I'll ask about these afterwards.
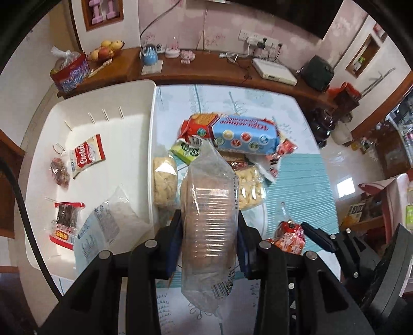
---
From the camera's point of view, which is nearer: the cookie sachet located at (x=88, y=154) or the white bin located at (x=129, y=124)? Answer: cookie sachet
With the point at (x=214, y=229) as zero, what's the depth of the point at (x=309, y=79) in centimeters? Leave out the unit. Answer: 91.0
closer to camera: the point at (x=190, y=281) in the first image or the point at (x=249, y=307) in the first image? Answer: point at (x=190, y=281) in the first image
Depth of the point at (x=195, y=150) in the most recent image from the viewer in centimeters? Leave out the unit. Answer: 27.3
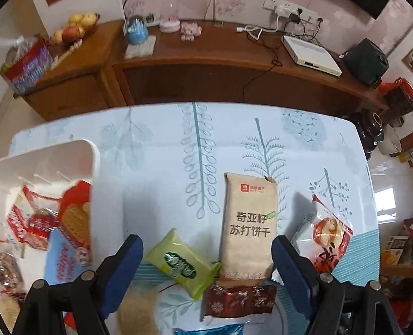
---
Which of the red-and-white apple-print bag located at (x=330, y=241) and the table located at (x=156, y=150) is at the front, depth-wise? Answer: red-and-white apple-print bag
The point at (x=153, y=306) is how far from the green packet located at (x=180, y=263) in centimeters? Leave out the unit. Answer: 6.3
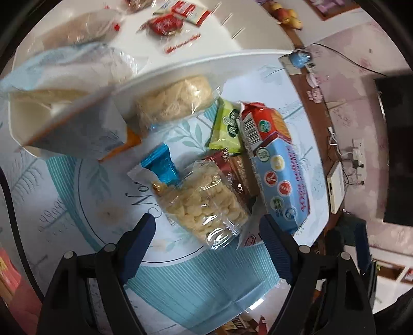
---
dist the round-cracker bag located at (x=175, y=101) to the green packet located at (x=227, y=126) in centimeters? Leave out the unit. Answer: 8.0
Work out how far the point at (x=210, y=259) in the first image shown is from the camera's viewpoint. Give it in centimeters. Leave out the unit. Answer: 8.4
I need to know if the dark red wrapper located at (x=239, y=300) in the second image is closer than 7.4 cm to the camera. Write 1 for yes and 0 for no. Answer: 0
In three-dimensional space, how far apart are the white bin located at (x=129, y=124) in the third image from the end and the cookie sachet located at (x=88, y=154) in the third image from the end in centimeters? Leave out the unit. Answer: 10.7
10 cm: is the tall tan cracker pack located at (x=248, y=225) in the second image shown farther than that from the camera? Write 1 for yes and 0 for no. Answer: 1
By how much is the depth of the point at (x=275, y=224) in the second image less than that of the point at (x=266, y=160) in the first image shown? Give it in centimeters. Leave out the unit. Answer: 7.3
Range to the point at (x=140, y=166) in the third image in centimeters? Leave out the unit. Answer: 15.3
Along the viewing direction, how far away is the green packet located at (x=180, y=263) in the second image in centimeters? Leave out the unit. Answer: 16.8
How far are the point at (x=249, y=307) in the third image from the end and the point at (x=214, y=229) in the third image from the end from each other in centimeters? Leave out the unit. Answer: 24.3
